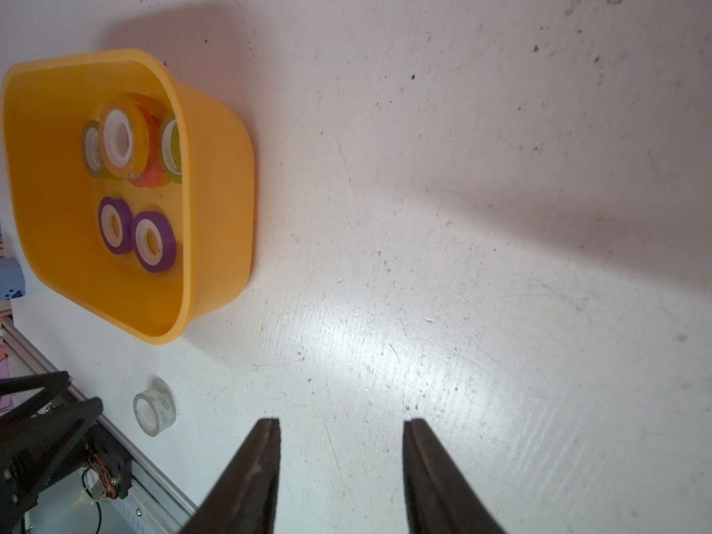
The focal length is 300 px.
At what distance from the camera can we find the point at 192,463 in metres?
0.320

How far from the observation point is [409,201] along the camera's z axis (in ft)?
0.566

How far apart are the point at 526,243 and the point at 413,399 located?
11.0 centimetres

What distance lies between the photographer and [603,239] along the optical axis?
5.41 inches

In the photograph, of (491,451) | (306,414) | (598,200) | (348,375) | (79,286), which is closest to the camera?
(598,200)

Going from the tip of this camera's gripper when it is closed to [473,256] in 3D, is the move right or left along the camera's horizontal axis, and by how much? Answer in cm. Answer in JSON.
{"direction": "right", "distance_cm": 6.4}

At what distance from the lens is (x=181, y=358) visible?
0.298 m

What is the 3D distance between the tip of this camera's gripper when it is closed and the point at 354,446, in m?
0.142

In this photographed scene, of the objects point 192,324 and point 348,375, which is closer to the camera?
point 348,375

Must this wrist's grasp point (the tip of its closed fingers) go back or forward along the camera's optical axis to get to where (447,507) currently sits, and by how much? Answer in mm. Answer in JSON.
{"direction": "back", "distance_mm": 32}

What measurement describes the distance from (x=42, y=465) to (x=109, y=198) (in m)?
0.217

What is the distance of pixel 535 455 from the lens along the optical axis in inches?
6.49

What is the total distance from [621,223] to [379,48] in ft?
0.474

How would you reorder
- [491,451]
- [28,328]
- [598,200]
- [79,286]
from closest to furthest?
[598,200], [491,451], [79,286], [28,328]

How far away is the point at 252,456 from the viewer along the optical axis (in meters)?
0.076

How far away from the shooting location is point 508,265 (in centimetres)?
15.6

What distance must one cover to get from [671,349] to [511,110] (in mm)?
121

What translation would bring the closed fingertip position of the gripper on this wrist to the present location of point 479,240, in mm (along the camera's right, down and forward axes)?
(67, -64, 64)

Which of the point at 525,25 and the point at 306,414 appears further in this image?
the point at 306,414

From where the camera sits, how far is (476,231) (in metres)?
0.160

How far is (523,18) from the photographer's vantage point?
0.449 feet

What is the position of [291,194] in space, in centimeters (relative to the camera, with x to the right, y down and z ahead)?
(-4.5, -4.7, 20.7)

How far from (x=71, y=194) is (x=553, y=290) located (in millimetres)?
427

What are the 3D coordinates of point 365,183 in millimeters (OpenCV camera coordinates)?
(5, -47, 182)

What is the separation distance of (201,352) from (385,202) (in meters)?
0.223

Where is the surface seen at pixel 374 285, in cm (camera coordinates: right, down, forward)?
(1.2, 1.1, 19.1)

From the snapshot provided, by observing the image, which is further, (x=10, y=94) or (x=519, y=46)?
(x=10, y=94)
